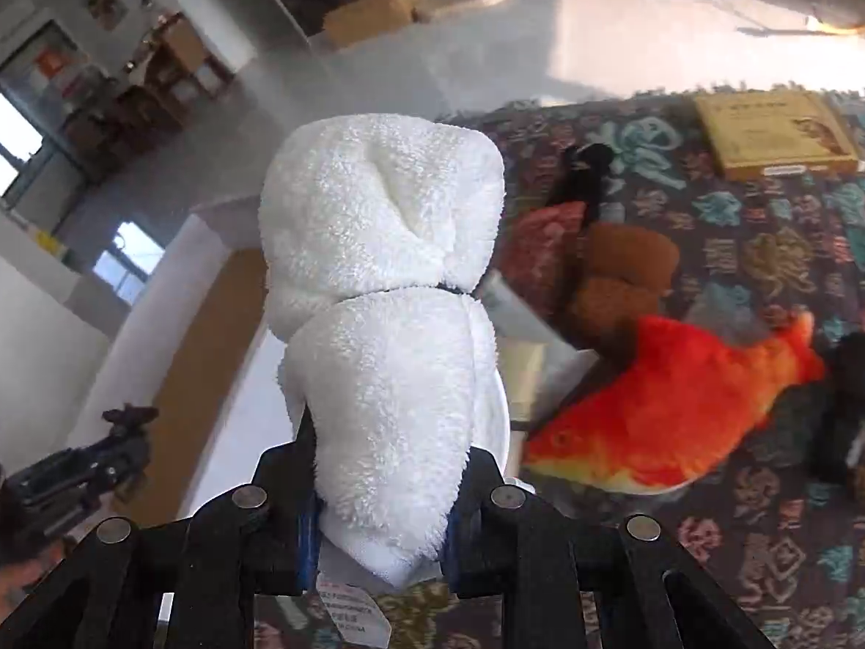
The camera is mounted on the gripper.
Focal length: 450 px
How much distance separates the camera from the white towel at pixel (375, 210)?

4.1 inches

Estimate the distance between the camera and the orange fish plush.

9.4 inches

Can you estimate how far the orange fish plush at pixel (689, 398) is from the white towel at pixel (375, 210)?

10.3 inches

Determine whether the white towel at pixel (375, 210) is wider than 1.2 inches. Answer yes or no.

yes

